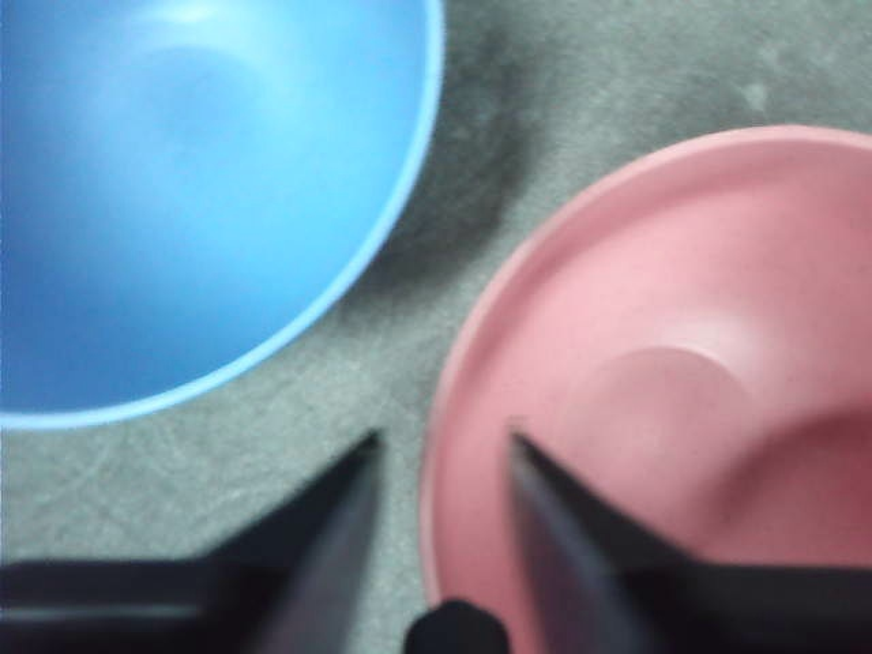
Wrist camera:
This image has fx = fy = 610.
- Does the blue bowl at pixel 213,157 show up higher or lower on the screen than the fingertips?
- higher
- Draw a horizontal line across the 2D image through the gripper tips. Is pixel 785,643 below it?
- yes
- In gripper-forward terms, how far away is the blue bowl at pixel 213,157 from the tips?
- 75 mm
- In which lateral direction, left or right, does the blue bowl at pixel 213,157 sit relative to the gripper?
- left
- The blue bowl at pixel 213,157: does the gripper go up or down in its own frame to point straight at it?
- up
